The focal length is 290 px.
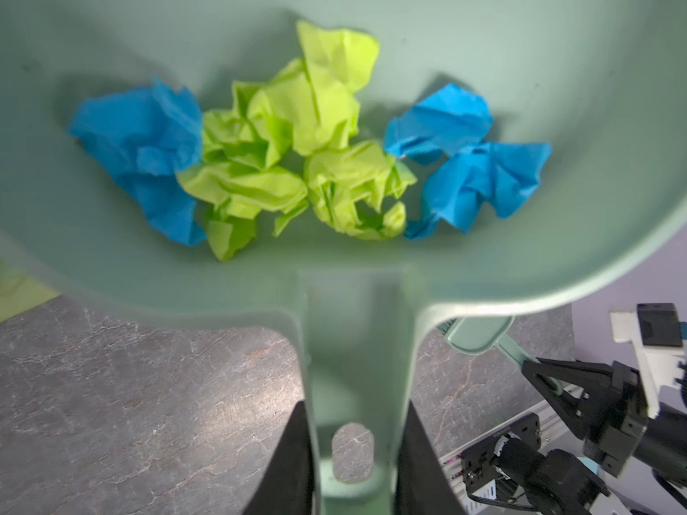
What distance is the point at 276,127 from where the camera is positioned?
7.2cm

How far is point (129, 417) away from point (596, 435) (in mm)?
488

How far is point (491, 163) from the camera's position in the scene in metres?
0.071

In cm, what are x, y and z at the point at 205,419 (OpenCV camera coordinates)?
(-16.7, 18.3, 35.6)

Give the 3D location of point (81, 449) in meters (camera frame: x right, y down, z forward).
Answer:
(-0.276, 0.190, 0.312)

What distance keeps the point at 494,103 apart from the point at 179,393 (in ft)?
1.319

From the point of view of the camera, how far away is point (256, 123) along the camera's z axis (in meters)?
0.068

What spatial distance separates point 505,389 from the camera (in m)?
0.555

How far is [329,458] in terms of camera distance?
79mm

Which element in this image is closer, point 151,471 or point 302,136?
point 302,136

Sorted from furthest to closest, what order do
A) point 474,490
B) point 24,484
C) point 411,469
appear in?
1. point 474,490
2. point 24,484
3. point 411,469

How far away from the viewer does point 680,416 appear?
26.5 centimetres

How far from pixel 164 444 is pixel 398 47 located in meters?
0.429

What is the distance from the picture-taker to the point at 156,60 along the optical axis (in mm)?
66

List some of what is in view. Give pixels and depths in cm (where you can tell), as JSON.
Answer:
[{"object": "pale green dustpan", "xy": [509, 223]}, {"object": "paper scraps", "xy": [299, 147], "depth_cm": 7.4}]

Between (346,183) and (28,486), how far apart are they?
1.477 ft

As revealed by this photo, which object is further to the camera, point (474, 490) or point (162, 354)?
point (474, 490)

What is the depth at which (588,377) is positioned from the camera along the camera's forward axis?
0.980 feet
